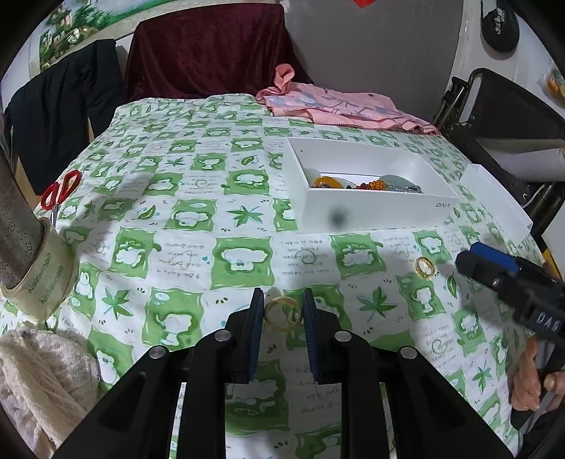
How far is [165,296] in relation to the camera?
5.11 inches

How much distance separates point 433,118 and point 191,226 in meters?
0.994

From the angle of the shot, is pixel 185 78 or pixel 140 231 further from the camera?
pixel 185 78

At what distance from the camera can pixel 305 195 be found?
0.155m

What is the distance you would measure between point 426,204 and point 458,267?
0.081 m

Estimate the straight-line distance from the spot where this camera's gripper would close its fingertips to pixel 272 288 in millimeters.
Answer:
17

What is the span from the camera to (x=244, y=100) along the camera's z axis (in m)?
0.423

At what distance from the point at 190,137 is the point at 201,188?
14.6 centimetres

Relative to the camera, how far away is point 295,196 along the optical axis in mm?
185

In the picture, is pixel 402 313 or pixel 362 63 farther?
pixel 362 63

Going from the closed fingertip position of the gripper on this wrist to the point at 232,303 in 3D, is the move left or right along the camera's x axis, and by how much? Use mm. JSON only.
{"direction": "left", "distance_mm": 33}

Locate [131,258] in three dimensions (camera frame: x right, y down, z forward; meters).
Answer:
(-0.123, 0.015, 0.143)

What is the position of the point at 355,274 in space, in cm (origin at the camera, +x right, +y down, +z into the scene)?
(5.5, 2.7, 16.0)

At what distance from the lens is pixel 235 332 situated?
84 mm

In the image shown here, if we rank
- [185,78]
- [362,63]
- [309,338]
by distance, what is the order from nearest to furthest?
[309,338] < [185,78] < [362,63]

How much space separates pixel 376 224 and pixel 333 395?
14.9 cm

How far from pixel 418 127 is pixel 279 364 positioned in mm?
637

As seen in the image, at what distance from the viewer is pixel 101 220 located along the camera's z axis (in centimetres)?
16.3

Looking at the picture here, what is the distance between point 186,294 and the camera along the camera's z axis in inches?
5.26

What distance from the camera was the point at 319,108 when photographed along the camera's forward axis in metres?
0.370

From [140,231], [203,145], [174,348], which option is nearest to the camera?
[174,348]

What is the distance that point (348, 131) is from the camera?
357mm

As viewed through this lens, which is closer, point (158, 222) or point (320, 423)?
point (320, 423)

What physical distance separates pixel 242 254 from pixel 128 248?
0.100 metres

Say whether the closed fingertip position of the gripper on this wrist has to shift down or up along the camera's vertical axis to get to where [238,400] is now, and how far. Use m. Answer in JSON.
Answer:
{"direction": "down", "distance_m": 0.054}

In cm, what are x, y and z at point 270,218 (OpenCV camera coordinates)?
(-1.2, -1.9, 18.8)

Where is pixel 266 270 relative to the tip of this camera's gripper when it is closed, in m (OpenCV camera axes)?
(-0.013, -0.013, 0.024)
